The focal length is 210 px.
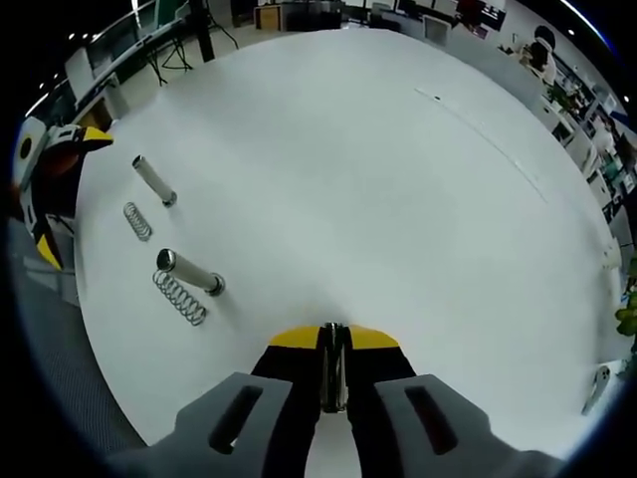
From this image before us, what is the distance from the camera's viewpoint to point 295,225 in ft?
0.489

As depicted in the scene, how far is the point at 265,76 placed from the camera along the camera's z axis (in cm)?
26.4

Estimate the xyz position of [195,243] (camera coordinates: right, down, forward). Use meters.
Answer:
(-0.101, 0.005, 0.140)

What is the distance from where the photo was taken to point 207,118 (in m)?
0.211

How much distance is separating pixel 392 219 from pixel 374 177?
42mm

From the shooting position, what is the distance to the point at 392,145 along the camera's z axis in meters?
0.191

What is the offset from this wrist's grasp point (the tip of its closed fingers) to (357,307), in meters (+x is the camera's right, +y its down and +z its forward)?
(0.016, -0.017, 0.001)

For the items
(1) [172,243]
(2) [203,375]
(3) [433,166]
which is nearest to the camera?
(2) [203,375]

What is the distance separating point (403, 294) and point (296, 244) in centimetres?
8.0

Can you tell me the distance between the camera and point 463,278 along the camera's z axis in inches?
5.34

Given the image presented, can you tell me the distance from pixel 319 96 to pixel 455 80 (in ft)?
1.293

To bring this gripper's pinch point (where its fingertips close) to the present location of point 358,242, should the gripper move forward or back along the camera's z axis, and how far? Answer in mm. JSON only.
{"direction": "forward", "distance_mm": 20}

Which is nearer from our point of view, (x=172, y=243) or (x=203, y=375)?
(x=203, y=375)

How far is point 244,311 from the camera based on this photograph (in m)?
0.122

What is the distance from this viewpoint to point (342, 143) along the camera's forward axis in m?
0.188

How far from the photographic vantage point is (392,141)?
194 mm

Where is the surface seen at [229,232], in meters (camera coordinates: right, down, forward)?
(-0.072, -0.003, 0.145)

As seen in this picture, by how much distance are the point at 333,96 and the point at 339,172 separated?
0.143m

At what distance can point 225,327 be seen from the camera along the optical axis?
4.58 inches

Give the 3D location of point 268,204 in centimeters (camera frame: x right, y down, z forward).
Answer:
(-4.5, -2.4, 15.6)

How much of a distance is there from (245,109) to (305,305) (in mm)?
240

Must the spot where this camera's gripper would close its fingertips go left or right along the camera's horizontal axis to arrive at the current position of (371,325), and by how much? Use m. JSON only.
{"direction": "right", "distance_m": 0.024}

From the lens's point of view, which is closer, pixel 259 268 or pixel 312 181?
pixel 259 268

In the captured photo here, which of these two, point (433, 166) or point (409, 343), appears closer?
point (409, 343)

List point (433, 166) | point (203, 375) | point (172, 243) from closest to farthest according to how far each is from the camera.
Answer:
1. point (203, 375)
2. point (172, 243)
3. point (433, 166)

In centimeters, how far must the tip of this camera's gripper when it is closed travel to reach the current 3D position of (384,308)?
3.7

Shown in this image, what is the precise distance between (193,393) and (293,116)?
27.5 cm
